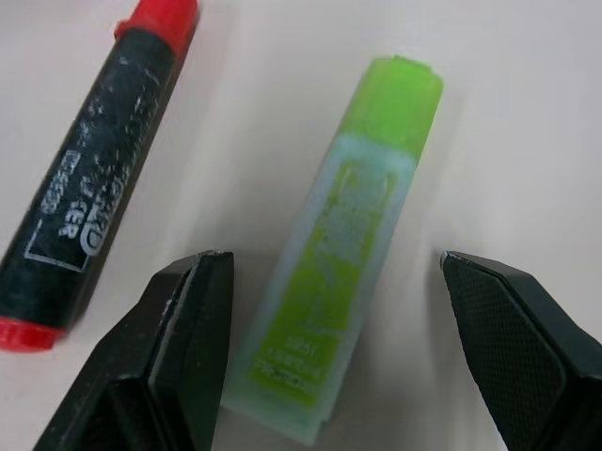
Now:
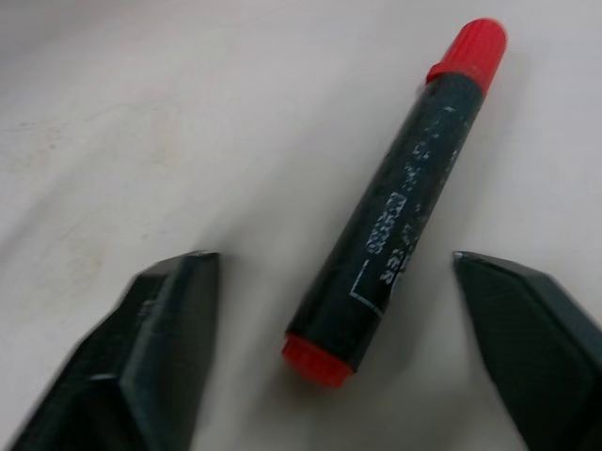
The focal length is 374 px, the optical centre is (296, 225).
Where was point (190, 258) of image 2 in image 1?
on the gripper
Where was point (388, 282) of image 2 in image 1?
moved
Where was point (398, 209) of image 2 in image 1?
moved
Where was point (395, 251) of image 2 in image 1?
moved
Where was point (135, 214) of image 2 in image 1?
out of view
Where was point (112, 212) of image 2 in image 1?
out of view
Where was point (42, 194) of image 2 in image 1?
out of view
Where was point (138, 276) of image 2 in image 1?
on the gripper
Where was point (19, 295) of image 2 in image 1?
out of view
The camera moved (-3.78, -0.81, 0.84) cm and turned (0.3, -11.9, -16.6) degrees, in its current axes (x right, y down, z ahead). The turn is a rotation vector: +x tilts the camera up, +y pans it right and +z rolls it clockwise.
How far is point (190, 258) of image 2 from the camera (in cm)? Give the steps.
Same point in image 1: it moves with the camera, so can't triangulate
Estimated depth ≈ 8.1 cm
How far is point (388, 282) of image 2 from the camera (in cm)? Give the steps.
Same point in image 1: it moved, so can't triangulate
Estimated depth ≈ 8.2 cm
